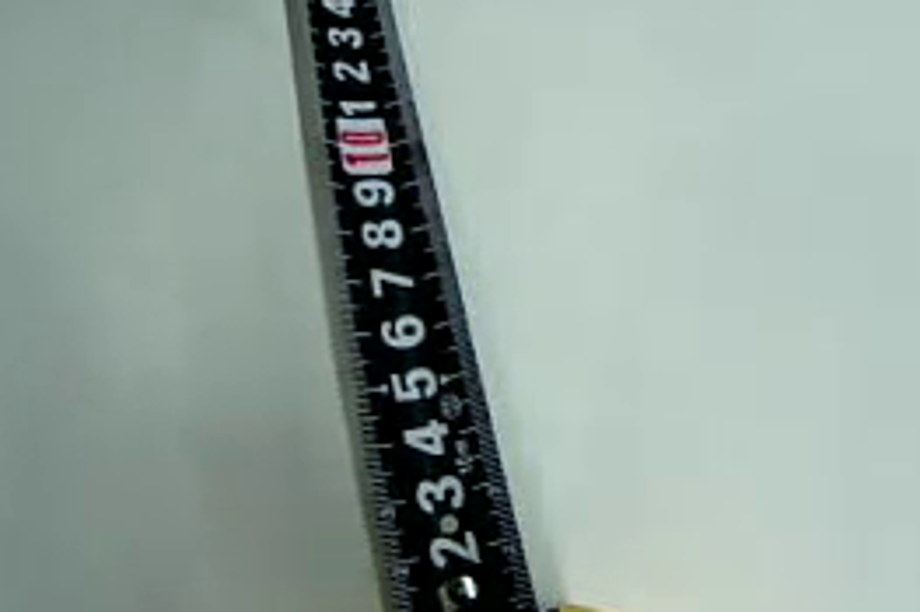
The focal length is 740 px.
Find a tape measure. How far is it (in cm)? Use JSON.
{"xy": [432, 480], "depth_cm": 12.1}
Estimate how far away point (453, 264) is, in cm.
14.0
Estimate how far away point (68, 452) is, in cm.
13.8
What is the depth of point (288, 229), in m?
0.152
